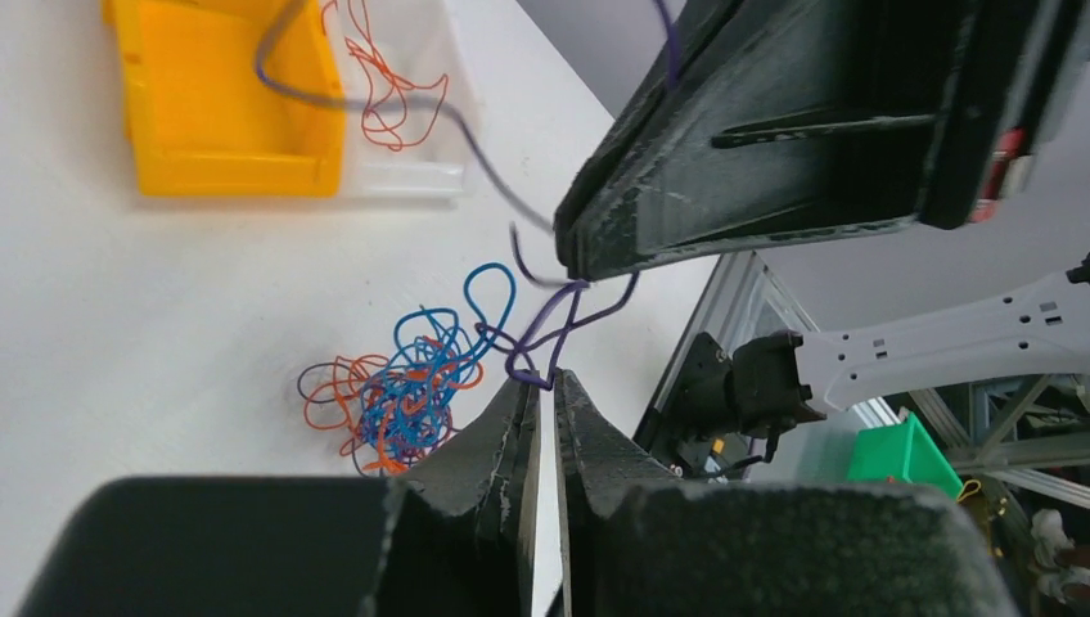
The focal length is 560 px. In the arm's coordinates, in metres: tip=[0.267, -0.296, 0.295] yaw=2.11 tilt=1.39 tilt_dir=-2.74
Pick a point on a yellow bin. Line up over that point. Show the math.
Yellow bin: pixel (229, 140)
Spot straight below the gripper: (283, 503)
Offset right in the picture ≈ -0.091 m
Offset up in the picture ≈ 0.241 m
Picture right, in the arm's axes = (cos(yaw), sin(yaw)) = (cos(2.11), sin(2.11)) = (-0.513, 0.858)
Picture up, in the arm's axes = (-sin(yaw), cos(yaw)) = (-0.858, -0.513)
Move = offset right × picture right + offset up × picture up = -0.091 × (-0.513, 0.858) + 0.241 × (-0.858, -0.513) = (-0.160, -0.202) m
Target = tip + move = (0.267, -0.296) + (-0.160, -0.202) = (0.107, -0.498) m
Length of the move = √((-0.160)² + (-0.202)²) = 0.258 m
Already lined up (within 0.02 m)? 0.258 ≥ 0.02, so no
